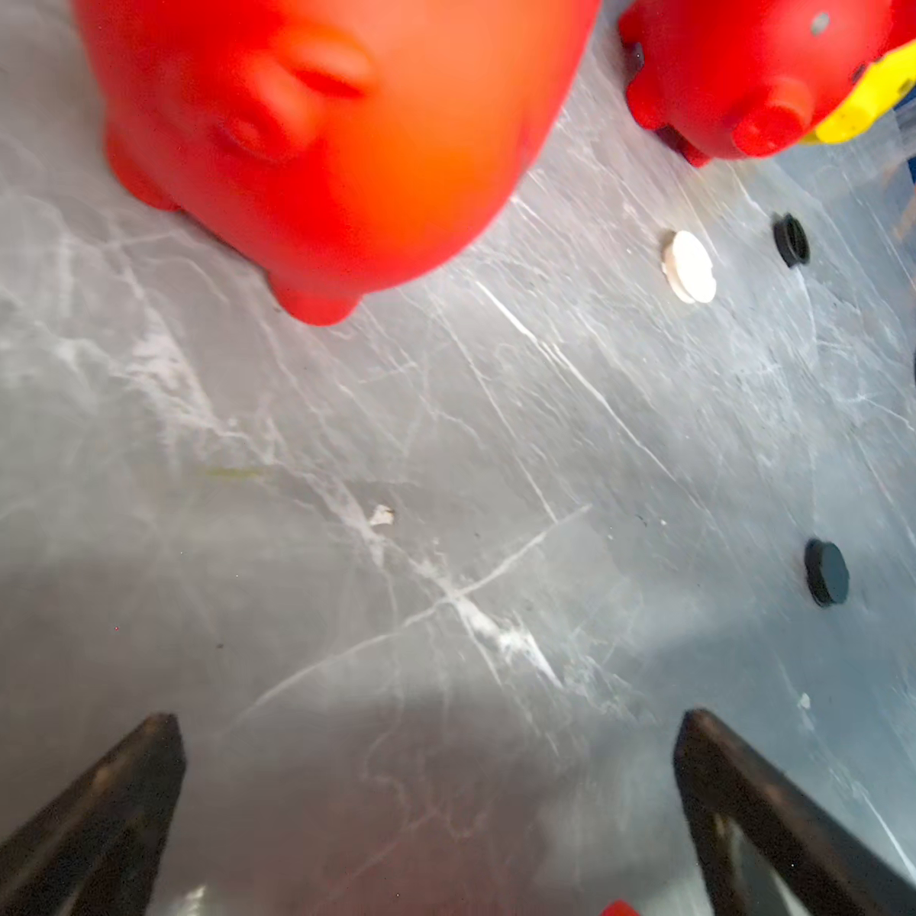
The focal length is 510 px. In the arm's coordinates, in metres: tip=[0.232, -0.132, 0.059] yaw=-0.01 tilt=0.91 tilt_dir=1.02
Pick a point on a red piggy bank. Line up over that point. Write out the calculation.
Red piggy bank: at (340, 128)
Going straight down, the gripper lands at: (334, 701)
Error right in the image ≈ -0.034 m
Error up in the image ≈ 0.093 m
Image right, in the arm's axes = (cos(yaw), sin(yaw)) = (cos(-0.01), sin(-0.01)) = (1.000, -0.010)
Image up, in the arm's axes = (-sin(yaw), cos(yaw)) = (0.010, 1.000)
Move = error right · image right + error up · image up = -0.034 · (1.000, -0.010) + 0.093 · (0.010, 1.000) = (-0.033, 0.093) m
New position = tip + move = (0.232, -0.132) + (-0.033, 0.093) = (0.199, -0.039) m
Distance to move = √((-0.033)² + 0.093²) = 0.099 m
Lined up before the move (within 0.02 m)? 0.099 ≥ 0.02, so no
